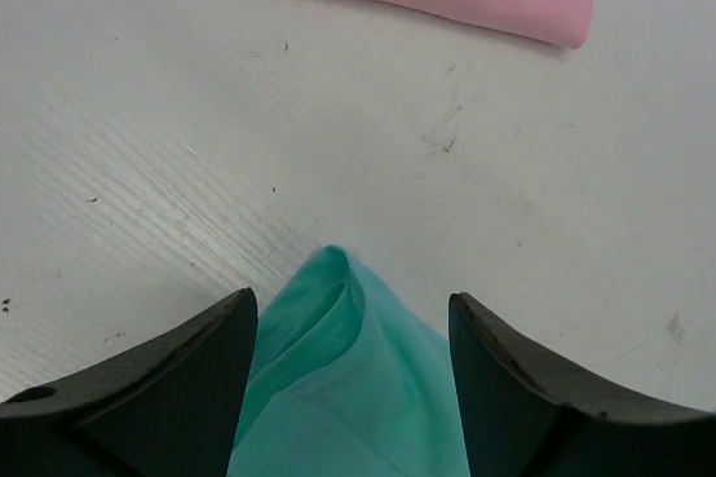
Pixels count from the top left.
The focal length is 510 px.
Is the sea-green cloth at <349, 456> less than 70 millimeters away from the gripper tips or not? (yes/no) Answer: No.
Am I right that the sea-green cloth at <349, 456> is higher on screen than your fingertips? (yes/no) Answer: No.
